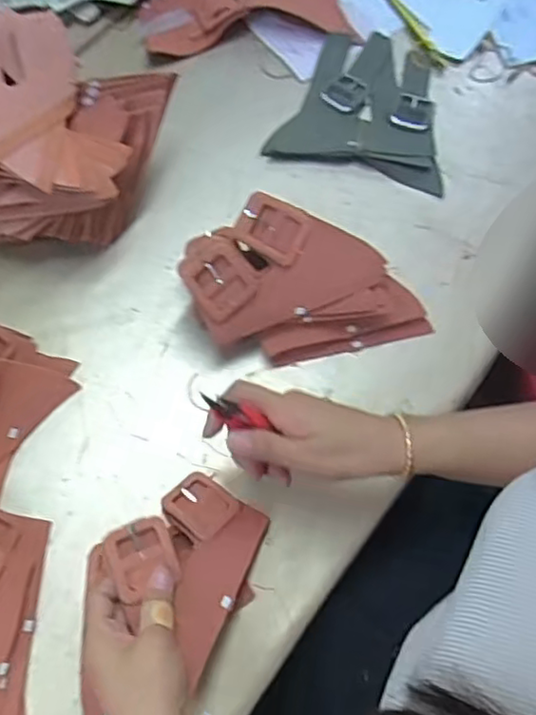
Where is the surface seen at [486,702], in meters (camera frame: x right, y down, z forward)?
(0.084, 0.135, 0.262)

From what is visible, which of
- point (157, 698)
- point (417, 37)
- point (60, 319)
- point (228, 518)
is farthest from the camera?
point (417, 37)

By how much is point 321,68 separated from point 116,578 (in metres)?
0.54

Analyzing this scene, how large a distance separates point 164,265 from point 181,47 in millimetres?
265

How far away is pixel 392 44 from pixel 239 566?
1.866 feet

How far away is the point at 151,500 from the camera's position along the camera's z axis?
0.52 m

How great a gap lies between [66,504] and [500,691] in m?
0.36

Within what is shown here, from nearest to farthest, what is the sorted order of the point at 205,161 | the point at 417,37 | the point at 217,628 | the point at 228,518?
the point at 217,628 → the point at 228,518 → the point at 205,161 → the point at 417,37

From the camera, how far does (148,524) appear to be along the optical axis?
1.539 ft

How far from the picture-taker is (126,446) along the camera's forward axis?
0.54 meters

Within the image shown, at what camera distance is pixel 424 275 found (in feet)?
2.03

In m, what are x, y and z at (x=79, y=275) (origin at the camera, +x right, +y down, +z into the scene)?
(-0.177, -0.076, 0.591)

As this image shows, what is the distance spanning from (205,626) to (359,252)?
0.32 metres

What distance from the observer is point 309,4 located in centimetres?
69.7

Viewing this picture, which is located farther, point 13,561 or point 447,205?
point 447,205

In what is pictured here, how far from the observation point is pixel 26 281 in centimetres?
58.3

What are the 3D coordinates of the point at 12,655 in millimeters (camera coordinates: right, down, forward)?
(-187, 218, 461)

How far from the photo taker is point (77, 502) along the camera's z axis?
513 millimetres

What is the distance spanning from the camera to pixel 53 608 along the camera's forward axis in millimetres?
490

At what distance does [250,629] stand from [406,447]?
0.606 ft

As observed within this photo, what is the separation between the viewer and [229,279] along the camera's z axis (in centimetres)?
52.5

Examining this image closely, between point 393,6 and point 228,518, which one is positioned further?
point 393,6

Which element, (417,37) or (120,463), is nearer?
(120,463)
